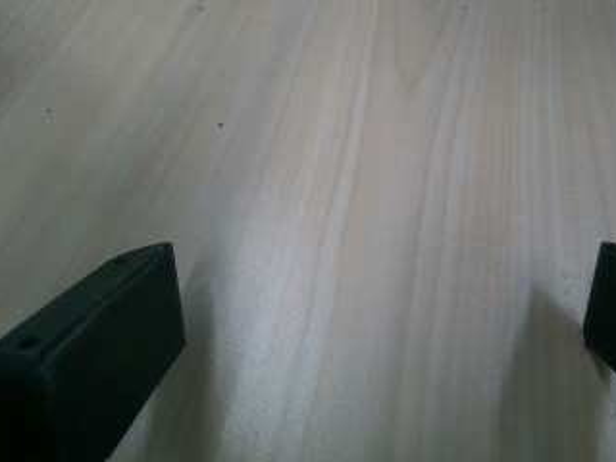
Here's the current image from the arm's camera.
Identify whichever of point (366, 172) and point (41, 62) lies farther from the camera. Point (41, 62).
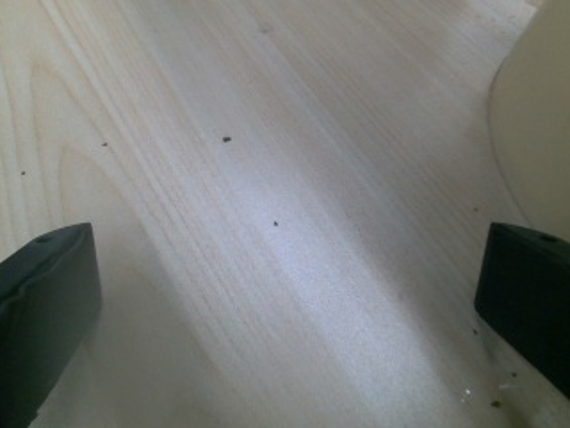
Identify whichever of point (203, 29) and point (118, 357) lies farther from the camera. Point (203, 29).
